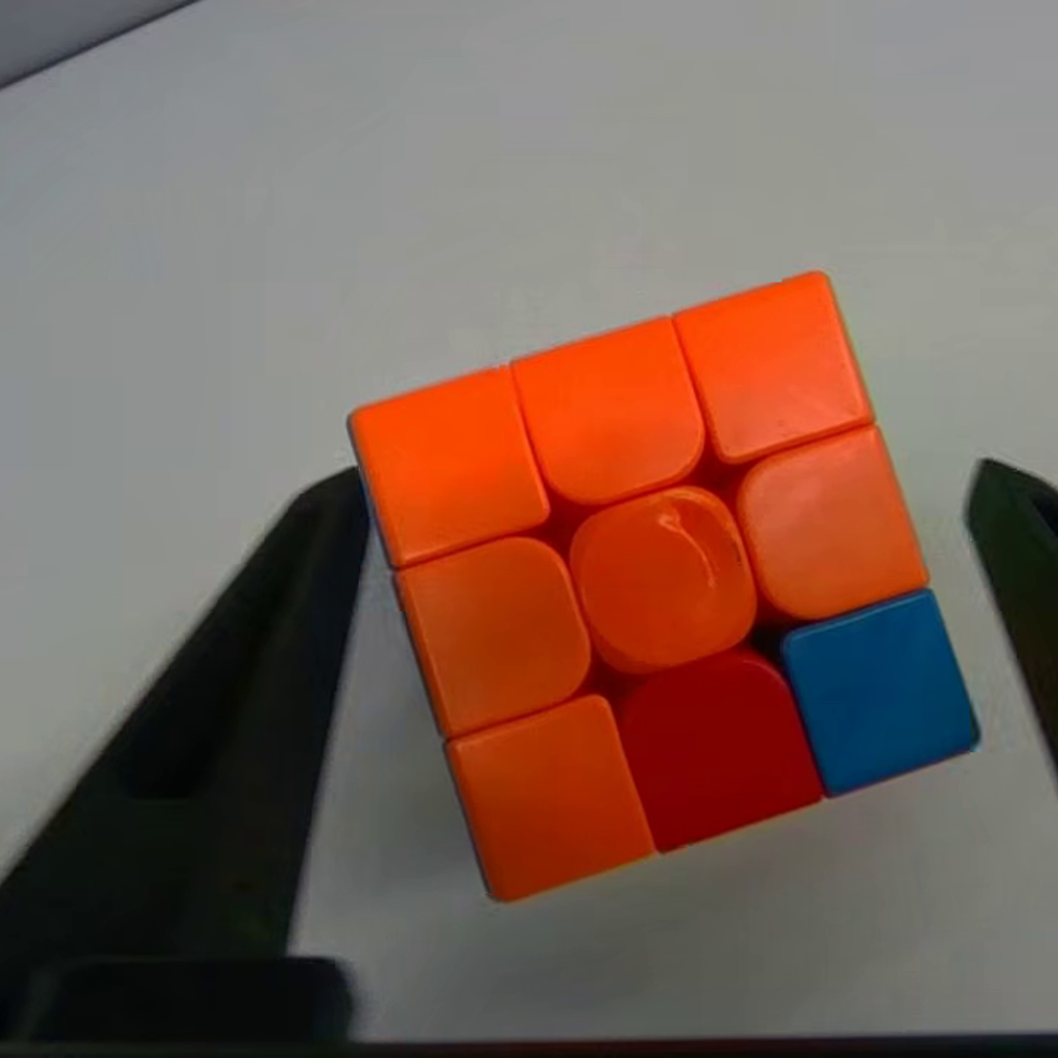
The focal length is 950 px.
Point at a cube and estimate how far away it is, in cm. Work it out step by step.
Pixel: (635, 490)
Endpoints: (584, 338), (738, 830)
Size in the image = sqrt((738 - 584)^2 + (830 - 338)^2) = 516 px
Actual size: about 5.6 cm
Depth = focal length * actual size / size in the image = 950 * 5.6 / 516 = 10.3 cm
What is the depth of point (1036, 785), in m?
0.163
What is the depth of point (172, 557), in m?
0.163
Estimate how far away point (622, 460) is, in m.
0.104
